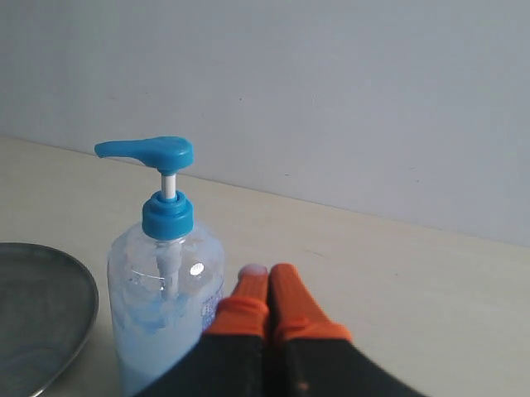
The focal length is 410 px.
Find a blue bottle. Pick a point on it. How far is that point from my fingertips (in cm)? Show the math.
Where the fingertips would meet: pixel (269, 297), depth ≈ 12.0 cm
Blue bottle: pixel (166, 262), depth ≈ 28.7 cm
Ahead = object depth − fingertip depth = 28.7 − 12.0 = 16.7 cm
Right of the fingertips ≈ -7.0 cm
Down from the fingertips ≈ 2.2 cm
Straight-line distance = √(ahead² + right² + down²) = √(16.7² + (-7.0)² + 2.2²) = 18.2 cm
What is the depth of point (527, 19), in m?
0.518
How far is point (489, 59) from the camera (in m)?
0.552
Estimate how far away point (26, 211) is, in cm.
63.2
